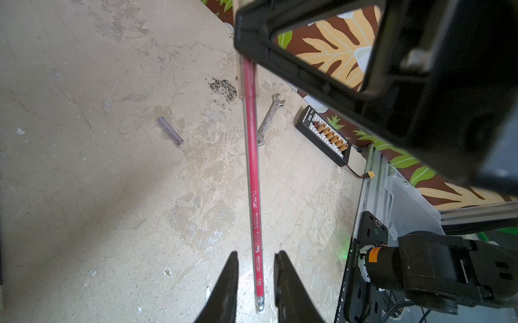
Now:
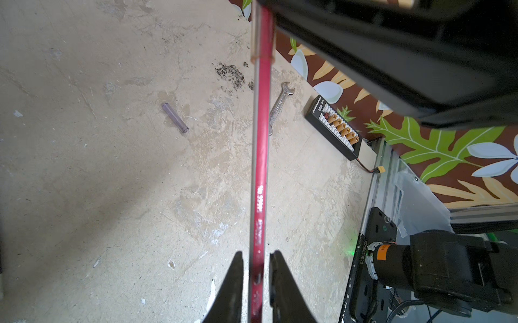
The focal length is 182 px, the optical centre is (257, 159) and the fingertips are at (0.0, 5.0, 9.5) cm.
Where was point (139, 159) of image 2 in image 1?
[136, 171]
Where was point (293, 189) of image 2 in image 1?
[285, 196]
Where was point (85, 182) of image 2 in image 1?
[84, 195]
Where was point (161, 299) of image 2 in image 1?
[157, 307]
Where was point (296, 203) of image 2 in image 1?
[289, 210]
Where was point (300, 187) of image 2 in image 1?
[292, 194]
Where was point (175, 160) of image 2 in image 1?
[170, 171]
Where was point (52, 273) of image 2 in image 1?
[51, 283]
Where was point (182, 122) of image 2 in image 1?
[177, 135]
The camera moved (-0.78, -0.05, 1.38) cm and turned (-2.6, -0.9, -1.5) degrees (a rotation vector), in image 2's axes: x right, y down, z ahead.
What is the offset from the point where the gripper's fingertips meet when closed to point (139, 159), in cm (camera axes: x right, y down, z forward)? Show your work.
In image 1: (136, 171)
Lens distortion: small
With the camera's turn undone = (136, 171) rotated by (2.6, 0.9, 1.5) degrees = (140, 160)
Shift in x = 140 - 139 = 1 px, too small to triangulate
Estimated depth ≈ 23.0 cm
Right of the camera = (x - centre x) * depth / focal length = (139 - 257) * 23.0 / 182 = -14.9 cm
Down from the camera = (y - centre y) * depth / focal length = (159 - 159) * 23.0 / 182 = 0.0 cm
From the fingertips = (right, down, depth) - fingertips = (-14.9, 0.0, 23.0) - (0.0, 5.0, 9.5) = (-14.9, -5.0, 13.5) cm
Between the fingers? no
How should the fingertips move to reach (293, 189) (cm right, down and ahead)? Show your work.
In image 1: (285, 196)
Lens distortion: small
With the camera's turn undone = (285, 196) rotated by (2.6, 0.9, 1.5) degrees = (287, 188)
Shift in x = 287 - 293 = -6 px, too small to triangulate
Estimated depth ≈ 31.9 cm
Right of the camera ≈ 6.3 cm
Down from the camera ≈ 4.9 cm
From the fingertips = (right, down, depth) - fingertips = (6.3, 4.9, 31.9) - (0.0, 5.0, 9.5) = (6.3, -0.1, 22.4) cm
Between the fingers? no
